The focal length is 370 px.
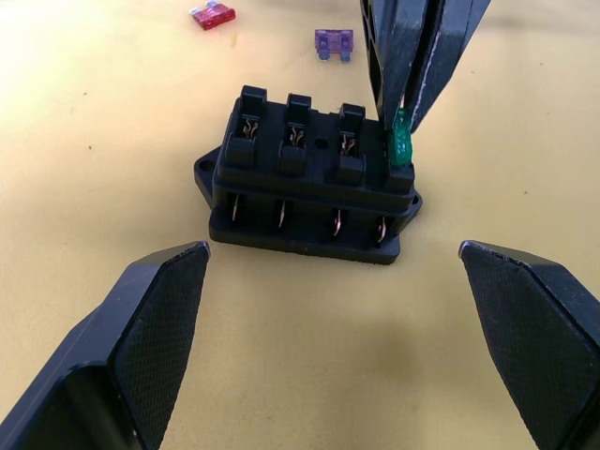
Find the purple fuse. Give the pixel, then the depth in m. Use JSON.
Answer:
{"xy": [334, 44], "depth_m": 0.172}

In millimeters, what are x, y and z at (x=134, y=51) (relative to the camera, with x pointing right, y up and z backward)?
(-77, 80, -171)

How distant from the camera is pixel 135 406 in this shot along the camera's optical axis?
6.2cm

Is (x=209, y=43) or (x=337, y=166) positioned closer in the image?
(x=337, y=166)

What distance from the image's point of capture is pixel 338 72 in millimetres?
168

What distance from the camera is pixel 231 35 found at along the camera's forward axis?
0.589 feet

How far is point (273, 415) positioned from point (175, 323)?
0.131ft

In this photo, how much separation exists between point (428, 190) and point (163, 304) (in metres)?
0.103

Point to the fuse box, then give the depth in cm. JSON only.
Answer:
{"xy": [308, 178], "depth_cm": 11.0}

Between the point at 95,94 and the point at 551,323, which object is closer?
the point at 551,323

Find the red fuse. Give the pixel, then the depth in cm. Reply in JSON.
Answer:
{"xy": [212, 14], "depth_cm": 17.9}

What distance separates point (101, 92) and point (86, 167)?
0.040m

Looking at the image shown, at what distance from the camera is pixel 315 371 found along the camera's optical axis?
0.105 m

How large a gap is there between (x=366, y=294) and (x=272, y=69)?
0.363 feet

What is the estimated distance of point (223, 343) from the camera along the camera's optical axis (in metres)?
0.107

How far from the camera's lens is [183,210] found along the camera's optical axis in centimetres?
13.1

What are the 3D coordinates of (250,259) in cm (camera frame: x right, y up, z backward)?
(-1.6, -1.2, -12.3)

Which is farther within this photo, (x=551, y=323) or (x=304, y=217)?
(x=304, y=217)

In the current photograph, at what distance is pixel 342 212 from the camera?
0.117 meters

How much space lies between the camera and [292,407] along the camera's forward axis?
0.100 m
